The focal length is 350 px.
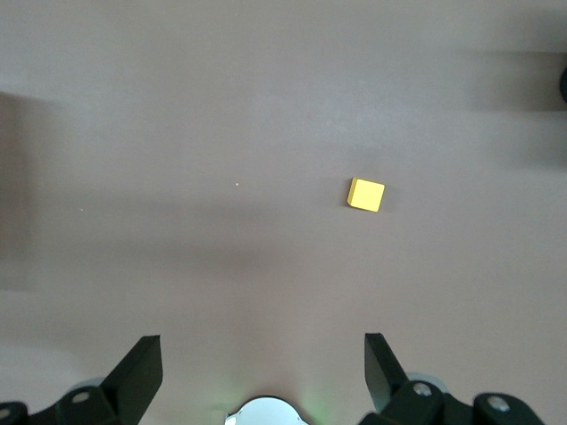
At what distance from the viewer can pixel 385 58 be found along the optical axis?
2.003 feet

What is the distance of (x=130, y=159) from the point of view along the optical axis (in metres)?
0.667

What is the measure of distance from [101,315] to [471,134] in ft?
2.692

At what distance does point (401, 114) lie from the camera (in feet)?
2.054

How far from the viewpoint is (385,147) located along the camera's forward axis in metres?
0.638

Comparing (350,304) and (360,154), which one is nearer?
(360,154)

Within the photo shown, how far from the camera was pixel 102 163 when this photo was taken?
0.672 metres

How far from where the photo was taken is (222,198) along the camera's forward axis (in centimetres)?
67.1

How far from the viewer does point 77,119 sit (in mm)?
659

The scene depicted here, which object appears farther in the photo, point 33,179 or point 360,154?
point 33,179

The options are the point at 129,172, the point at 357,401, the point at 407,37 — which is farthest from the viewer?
the point at 357,401

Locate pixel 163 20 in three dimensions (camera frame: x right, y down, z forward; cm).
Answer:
(-21.5, -34.6, 62.0)

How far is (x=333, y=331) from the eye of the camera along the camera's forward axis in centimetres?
70.6

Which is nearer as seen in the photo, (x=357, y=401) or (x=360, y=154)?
(x=360, y=154)

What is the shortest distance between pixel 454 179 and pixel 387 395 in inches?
23.95

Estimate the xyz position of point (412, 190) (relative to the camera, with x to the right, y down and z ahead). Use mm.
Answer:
(243, -41, 649)

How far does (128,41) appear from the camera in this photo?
62.9cm

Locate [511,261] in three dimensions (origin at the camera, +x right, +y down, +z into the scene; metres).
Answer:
(0.442, 0.095, 0.661)

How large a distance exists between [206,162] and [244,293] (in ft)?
0.893

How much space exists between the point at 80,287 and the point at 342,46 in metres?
0.705

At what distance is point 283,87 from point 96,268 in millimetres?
523

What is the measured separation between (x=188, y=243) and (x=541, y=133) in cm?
69.1

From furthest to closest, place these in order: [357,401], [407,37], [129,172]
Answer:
1. [357,401]
2. [129,172]
3. [407,37]
